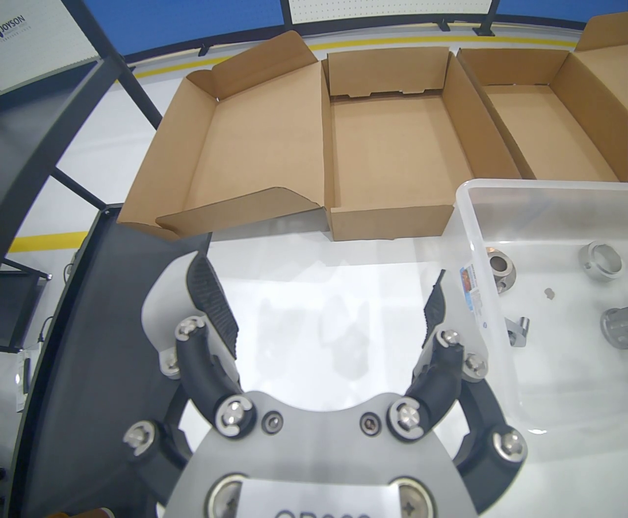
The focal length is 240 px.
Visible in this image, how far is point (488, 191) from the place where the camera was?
21.0cm

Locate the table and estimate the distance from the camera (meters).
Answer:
(294, 275), 0.290 meters

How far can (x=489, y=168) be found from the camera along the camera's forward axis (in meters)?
0.288

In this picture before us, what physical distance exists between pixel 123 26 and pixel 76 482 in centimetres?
215.6

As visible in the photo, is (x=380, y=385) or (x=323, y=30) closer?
(x=380, y=385)

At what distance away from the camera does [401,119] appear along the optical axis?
1.238ft

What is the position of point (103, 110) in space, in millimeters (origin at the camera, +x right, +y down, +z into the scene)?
(-1278, -938, 1357)

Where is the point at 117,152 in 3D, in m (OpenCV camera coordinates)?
(-0.962, -0.543, 1.120)

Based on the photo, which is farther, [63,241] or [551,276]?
[63,241]

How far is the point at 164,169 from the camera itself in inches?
12.53

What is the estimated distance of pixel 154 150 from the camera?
0.316 metres

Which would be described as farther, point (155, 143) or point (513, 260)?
point (155, 143)

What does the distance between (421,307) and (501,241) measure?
0.446 ft

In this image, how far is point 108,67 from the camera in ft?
0.927

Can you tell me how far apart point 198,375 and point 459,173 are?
1.267 feet

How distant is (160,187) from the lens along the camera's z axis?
12.17 inches

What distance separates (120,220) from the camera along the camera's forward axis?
26.3 centimetres

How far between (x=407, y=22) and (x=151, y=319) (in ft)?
6.927
